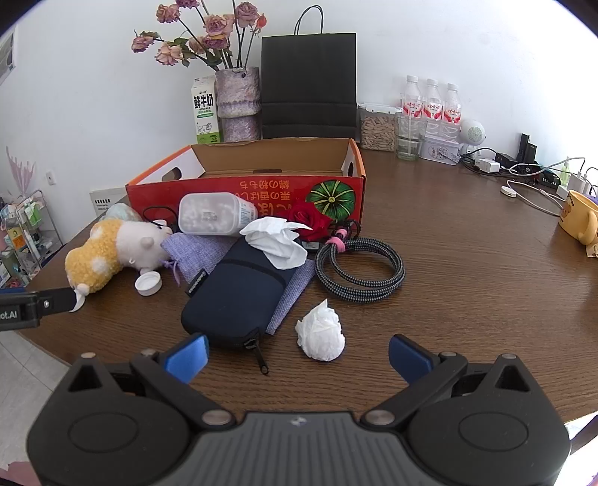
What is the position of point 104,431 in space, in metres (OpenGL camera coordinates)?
(-0.042, -0.035, -0.041)

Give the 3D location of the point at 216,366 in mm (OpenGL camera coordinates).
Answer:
(-65, -75, -201)

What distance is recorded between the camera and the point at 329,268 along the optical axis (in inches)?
11.32

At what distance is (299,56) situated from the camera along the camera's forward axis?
57.6 centimetres

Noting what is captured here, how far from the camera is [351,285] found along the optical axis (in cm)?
26.5

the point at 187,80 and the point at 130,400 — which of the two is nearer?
the point at 130,400

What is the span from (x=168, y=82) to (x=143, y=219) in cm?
73.3

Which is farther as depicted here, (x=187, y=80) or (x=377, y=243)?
(x=187, y=80)

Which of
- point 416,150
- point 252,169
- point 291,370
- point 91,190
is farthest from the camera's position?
point 91,190

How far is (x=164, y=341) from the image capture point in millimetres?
220

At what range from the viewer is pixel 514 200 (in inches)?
18.24

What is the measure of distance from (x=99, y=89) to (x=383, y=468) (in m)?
1.382

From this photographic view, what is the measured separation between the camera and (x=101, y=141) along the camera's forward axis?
0.914 metres

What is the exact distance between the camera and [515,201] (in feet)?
1.518

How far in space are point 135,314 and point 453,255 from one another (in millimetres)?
366

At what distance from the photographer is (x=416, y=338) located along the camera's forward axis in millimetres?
215

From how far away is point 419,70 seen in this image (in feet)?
1.983

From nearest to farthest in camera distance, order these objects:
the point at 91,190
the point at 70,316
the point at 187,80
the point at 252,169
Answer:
the point at 70,316
the point at 252,169
the point at 187,80
the point at 91,190

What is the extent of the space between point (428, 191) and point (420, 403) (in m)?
0.492

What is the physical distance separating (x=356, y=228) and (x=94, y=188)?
4.574 feet

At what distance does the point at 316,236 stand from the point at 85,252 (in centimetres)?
27.0

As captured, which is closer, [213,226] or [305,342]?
[305,342]

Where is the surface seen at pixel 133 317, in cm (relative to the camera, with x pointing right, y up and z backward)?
(-16.7, -4.8, -24.0)
